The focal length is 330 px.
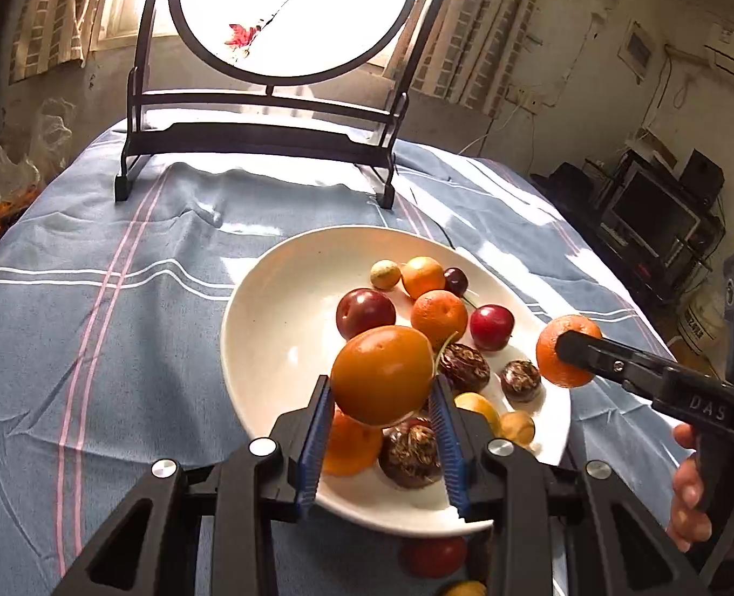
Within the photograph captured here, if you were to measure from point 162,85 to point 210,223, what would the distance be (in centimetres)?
91.4

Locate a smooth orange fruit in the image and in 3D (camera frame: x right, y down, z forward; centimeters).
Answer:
[381,369], at (0.4, 2.2, 10.2)

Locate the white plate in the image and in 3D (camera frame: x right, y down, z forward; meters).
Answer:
(271,306), at (-0.067, 0.006, 0.227)

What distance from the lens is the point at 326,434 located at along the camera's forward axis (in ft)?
0.324

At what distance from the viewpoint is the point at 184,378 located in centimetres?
17.0

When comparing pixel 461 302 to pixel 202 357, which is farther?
pixel 461 302

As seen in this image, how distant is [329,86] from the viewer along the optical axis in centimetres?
92.9

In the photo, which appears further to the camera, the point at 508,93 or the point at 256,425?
the point at 508,93

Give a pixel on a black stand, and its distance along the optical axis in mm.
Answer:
[260, 138], 377 mm

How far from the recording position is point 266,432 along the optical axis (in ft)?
0.494

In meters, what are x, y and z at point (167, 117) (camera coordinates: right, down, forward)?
(-0.358, -0.320, 0.448)

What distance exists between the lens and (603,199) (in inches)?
51.22

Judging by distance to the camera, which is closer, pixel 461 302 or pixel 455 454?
pixel 455 454

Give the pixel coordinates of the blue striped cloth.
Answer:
(88, 300)

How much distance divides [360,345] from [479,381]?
0.141 meters

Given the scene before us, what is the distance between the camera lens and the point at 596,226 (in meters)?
1.003

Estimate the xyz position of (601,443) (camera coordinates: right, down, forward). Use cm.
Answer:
(21.4, 13.3, 22.7)

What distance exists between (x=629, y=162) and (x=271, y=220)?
1.712 m

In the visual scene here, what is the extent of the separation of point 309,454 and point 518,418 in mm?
168

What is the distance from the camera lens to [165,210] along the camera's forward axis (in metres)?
0.288

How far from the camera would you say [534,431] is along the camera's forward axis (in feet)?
0.632
